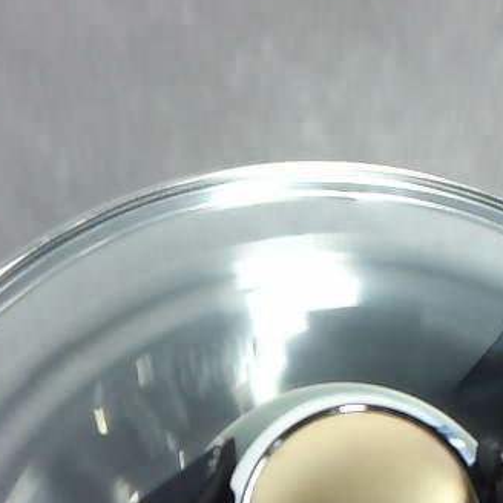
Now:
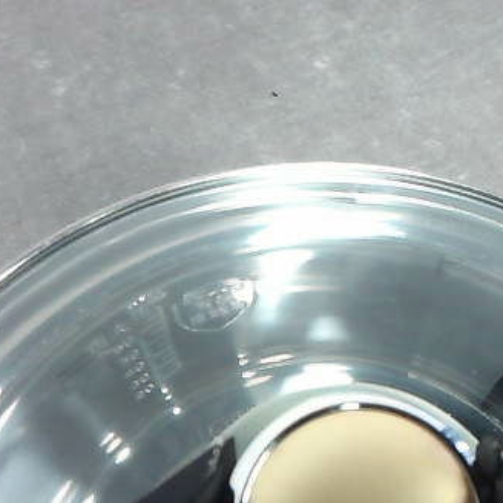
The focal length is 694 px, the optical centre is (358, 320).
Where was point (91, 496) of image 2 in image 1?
out of view
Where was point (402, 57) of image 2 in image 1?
[385, 117]
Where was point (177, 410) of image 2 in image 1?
hidden
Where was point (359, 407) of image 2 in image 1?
moved
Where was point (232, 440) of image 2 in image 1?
on the gripper
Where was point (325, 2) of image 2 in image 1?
[310, 67]
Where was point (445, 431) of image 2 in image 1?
moved
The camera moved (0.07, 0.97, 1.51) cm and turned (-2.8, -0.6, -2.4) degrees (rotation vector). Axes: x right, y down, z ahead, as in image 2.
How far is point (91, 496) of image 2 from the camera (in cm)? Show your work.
Match in image 1: out of view, so can't triangulate
Depth by eye ≈ 21.0 cm
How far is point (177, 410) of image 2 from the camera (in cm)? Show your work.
Match in image 1: hidden, so can't triangulate
Depth by eye ≈ 22.0 cm
